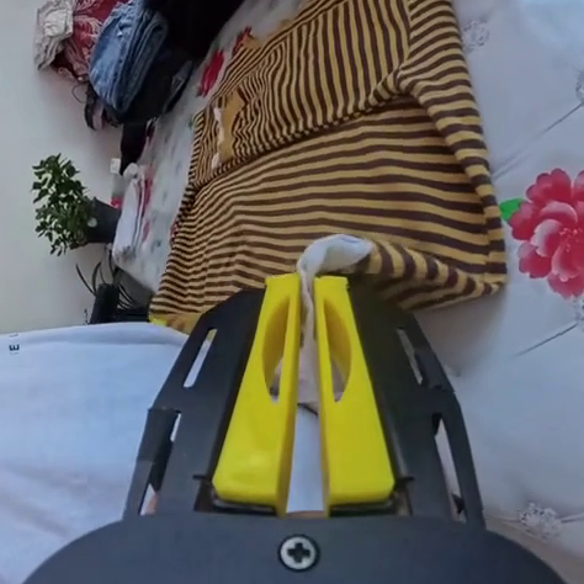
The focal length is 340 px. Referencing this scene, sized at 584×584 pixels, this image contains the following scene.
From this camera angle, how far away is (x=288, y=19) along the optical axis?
490 mm

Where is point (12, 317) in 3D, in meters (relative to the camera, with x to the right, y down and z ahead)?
(-1.648, 0.158, 1.636)

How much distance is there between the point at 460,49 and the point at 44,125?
2.17 meters

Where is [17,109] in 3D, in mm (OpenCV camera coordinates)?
(-1568, -1038, 1420)

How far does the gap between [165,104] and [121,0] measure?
0.88 meters

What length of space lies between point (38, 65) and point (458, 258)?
91.27 inches

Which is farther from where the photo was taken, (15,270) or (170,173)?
(15,270)

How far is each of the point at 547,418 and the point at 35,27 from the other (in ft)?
8.02

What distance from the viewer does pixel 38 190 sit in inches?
53.83

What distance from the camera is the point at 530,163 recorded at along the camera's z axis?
0.21 metres

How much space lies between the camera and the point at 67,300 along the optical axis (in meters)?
1.81

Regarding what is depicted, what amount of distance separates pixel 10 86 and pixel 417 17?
2.24 metres

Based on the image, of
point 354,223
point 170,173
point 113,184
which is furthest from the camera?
point 113,184

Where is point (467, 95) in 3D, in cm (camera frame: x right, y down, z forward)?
(14.5, -16.0, 23.4)

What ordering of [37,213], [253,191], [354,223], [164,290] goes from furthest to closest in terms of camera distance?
1. [37,213]
2. [164,290]
3. [253,191]
4. [354,223]

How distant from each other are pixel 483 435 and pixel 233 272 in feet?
1.34

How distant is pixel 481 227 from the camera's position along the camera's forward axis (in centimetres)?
24.0

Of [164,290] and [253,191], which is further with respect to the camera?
[164,290]

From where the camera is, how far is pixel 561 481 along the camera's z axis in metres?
0.17

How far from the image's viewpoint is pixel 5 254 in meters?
1.56

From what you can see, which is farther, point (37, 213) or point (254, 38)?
point (37, 213)

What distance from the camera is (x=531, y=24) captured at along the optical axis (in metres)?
0.19

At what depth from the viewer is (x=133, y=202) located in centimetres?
126.9
